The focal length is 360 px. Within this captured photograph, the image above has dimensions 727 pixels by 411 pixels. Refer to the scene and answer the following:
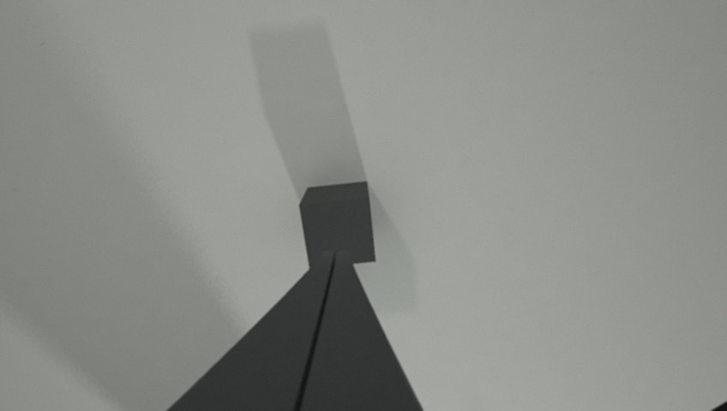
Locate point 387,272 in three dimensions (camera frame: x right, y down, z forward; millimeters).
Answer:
(15, 42, 227)

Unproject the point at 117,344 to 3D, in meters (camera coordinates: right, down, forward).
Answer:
(-0.162, 0.092, 0.238)

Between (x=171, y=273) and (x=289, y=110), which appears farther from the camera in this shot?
(x=171, y=273)

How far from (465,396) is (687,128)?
217 mm

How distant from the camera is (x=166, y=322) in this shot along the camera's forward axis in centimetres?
23.4

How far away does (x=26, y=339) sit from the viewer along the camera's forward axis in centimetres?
23.5

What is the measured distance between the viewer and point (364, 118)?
0.651 ft

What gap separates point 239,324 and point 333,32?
0.609 feet

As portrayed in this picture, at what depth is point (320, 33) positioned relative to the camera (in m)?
0.185

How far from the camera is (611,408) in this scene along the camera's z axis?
26.3cm

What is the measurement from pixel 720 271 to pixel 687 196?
0.199 feet

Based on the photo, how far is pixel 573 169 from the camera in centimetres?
21.0

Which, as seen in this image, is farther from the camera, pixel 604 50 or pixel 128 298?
pixel 128 298

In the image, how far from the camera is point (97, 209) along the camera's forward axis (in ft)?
0.691

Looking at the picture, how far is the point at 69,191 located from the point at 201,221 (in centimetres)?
7.4

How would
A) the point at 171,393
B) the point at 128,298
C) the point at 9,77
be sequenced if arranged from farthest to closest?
the point at 171,393, the point at 128,298, the point at 9,77

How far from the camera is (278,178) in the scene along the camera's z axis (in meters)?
0.207
